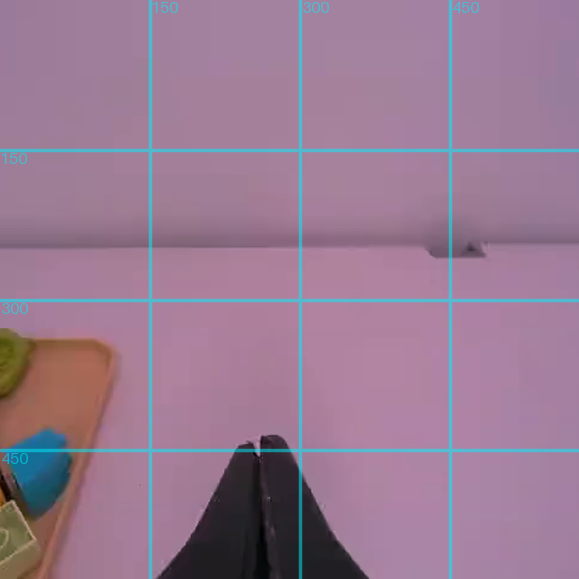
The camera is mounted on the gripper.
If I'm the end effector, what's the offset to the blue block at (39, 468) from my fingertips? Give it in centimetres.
12.7 to the left; 13.6 down; 12.7 forward
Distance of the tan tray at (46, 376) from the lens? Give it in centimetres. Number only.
37.3
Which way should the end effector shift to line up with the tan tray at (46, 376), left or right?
left
